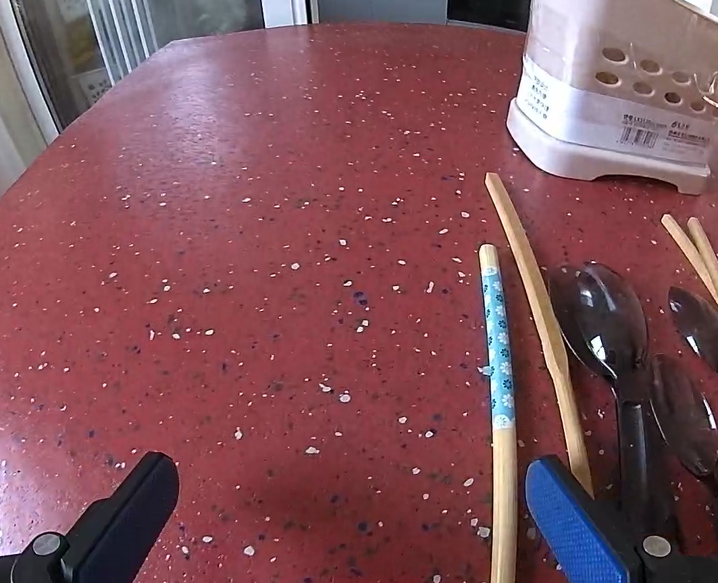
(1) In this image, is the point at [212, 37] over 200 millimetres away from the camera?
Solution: Yes.
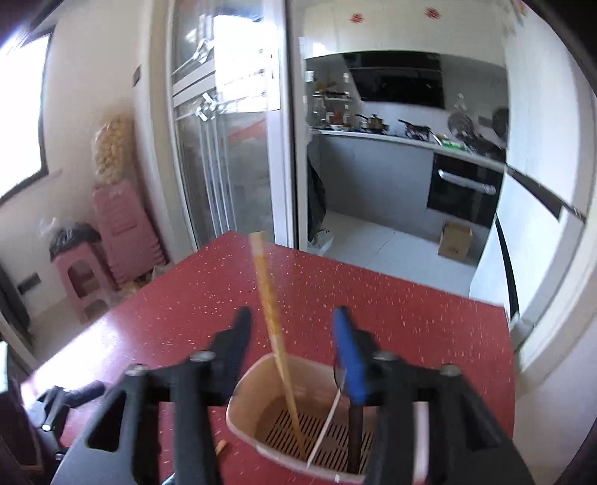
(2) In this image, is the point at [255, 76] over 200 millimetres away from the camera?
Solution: Yes.
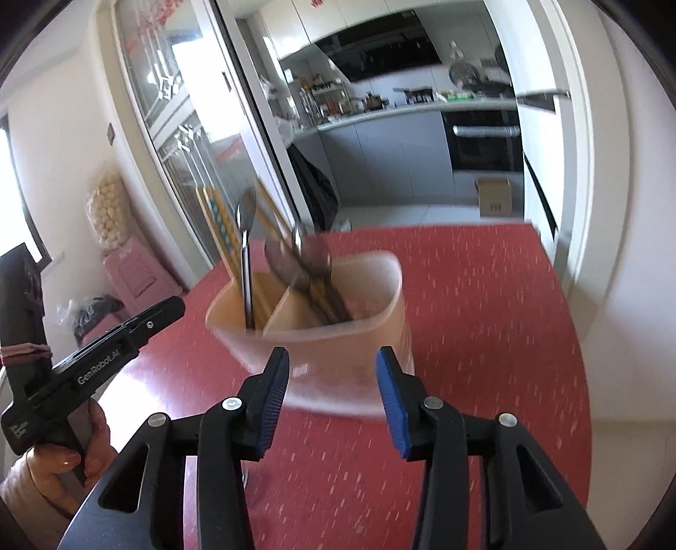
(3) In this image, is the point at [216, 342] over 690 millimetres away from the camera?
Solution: No.
